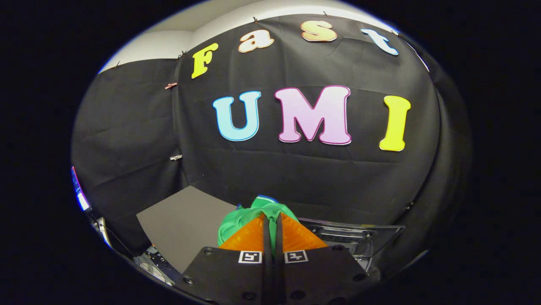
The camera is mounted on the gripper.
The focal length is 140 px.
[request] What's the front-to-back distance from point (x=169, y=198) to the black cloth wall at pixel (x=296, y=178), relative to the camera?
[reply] 0.357 m
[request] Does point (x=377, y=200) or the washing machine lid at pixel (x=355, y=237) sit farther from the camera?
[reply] point (x=377, y=200)
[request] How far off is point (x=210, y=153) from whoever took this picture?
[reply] 0.931 m
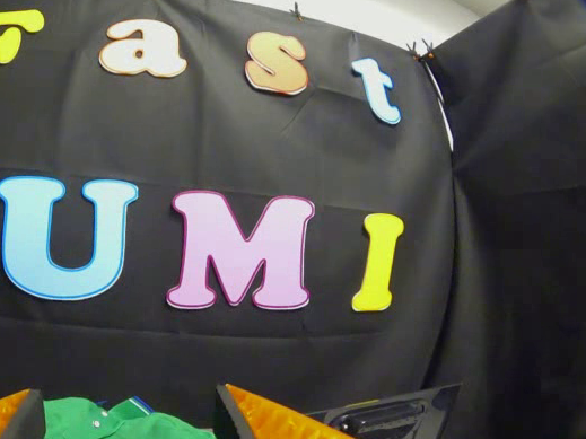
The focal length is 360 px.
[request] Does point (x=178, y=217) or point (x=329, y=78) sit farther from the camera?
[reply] point (x=329, y=78)
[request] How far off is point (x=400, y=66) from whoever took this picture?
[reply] 1.323 m
